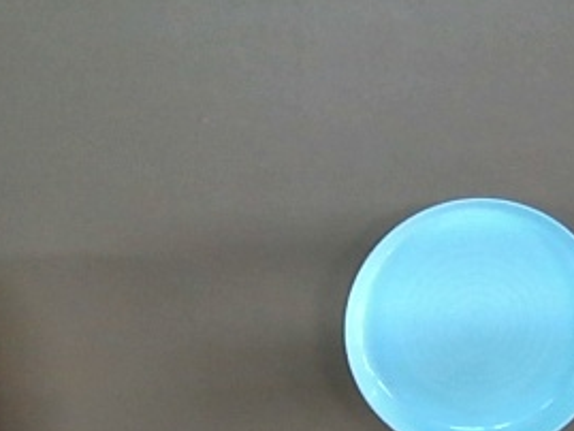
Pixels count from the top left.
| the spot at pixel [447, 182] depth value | 22.4 in |
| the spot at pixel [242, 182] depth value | 23.0 in |
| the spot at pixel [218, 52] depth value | 22.6 in |
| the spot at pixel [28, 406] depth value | 24.6 in |
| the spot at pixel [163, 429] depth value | 24.3 in |
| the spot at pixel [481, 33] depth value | 21.7 in |
